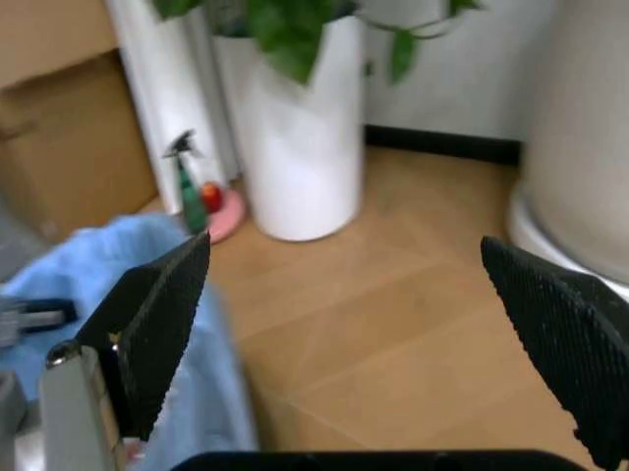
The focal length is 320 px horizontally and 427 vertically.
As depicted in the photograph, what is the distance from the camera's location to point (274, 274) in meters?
0.823

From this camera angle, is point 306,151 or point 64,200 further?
point 64,200

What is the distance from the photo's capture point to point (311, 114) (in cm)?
72.5

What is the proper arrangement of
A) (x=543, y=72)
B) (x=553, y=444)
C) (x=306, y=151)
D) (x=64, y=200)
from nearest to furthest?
(x=553, y=444) → (x=543, y=72) → (x=306, y=151) → (x=64, y=200)

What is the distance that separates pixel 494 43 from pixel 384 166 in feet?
1.355

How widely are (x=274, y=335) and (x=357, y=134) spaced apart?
452 millimetres

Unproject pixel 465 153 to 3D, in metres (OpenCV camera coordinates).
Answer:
(0.523, -0.213, 1.058)

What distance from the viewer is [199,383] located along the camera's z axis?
194 millimetres

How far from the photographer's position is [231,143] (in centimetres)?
109.7

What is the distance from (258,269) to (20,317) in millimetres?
585

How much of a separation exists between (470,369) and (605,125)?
1.195ft

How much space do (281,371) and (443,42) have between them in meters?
0.877

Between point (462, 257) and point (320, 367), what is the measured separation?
0.411 meters

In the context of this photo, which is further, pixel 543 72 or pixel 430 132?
pixel 430 132

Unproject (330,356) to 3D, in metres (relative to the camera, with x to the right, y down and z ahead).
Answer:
(0.041, 0.183, 0.644)

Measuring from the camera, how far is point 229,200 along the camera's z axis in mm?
1045

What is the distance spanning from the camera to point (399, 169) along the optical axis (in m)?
1.074

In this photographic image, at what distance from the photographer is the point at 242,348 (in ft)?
2.250

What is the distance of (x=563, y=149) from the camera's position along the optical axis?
0.539m

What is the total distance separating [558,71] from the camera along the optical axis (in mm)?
538

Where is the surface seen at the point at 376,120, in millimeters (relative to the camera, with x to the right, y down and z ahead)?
(248, -329, 1176)

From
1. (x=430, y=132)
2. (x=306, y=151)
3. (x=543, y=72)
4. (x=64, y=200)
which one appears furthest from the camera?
(x=430, y=132)
